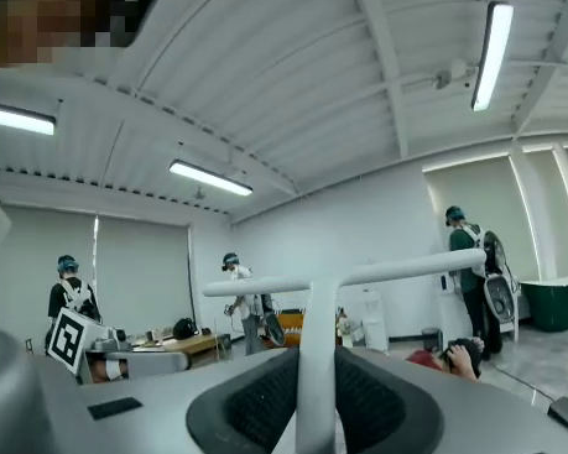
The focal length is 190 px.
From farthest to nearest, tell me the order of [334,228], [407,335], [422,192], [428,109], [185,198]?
[185,198], [334,228], [422,192], [407,335], [428,109]

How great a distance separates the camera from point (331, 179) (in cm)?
311.3

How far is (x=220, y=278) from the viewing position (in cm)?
397.1

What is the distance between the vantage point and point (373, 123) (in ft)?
6.848

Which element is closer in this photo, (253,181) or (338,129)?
(338,129)

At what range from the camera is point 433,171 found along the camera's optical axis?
2.345 m

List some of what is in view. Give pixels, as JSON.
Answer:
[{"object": "squeegee", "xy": [316, 311]}]

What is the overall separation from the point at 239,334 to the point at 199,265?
1760 mm

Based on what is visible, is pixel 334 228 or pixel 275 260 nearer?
pixel 334 228

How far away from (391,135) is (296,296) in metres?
3.089

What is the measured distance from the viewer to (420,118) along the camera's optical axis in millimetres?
1894

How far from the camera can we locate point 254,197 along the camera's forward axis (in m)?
3.915

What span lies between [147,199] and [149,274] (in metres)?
1.342

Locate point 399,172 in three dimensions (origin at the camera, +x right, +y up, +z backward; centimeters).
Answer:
(180.0, 93.2, -261.9)

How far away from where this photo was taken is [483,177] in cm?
186.6

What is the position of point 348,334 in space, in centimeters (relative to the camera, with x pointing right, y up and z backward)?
(50.1, -86.5, -127.6)

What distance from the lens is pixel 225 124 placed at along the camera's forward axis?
2031mm

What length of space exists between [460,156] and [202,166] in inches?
154.31
